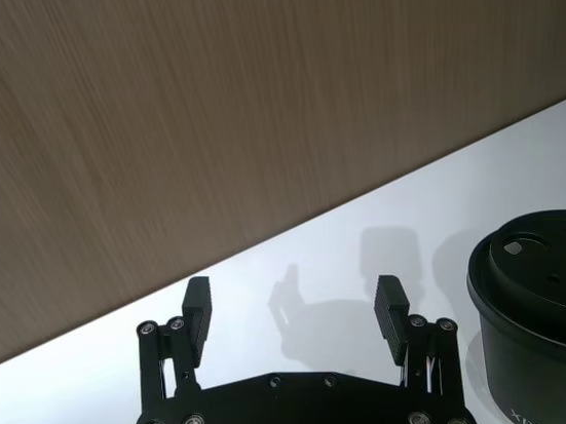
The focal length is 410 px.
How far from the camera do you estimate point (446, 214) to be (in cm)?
39.5

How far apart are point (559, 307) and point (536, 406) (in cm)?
6.0

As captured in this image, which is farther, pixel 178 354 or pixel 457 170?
pixel 457 170

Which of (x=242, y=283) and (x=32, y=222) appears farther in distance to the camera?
(x=242, y=283)

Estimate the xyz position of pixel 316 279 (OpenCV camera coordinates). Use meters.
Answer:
(0.030, 0.059, 0.354)

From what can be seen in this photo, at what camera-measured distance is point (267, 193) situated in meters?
0.41

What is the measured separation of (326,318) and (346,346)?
31mm

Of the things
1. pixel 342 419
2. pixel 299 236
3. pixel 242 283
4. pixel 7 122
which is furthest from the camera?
pixel 299 236

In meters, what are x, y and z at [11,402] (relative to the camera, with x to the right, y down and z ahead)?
(-0.206, 0.145, 0.304)

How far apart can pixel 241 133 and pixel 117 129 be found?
0.349 feet

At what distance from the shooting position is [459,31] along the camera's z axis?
1.420ft

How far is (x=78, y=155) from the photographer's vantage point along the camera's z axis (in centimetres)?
30.9

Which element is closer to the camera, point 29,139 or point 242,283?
point 29,139

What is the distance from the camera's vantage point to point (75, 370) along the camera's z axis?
0.32m

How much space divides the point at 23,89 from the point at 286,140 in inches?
8.55

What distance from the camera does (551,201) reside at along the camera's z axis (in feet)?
1.25

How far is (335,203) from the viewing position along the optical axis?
0.45 metres

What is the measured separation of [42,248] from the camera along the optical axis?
1.066ft

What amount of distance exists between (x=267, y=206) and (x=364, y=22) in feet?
0.66

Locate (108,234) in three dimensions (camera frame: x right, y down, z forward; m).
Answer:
(-0.151, 0.019, 0.347)

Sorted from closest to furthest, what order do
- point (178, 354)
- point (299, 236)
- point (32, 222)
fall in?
1. point (178, 354)
2. point (32, 222)
3. point (299, 236)

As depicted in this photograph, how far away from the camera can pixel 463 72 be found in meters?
0.46

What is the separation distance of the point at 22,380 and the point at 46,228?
0.407ft
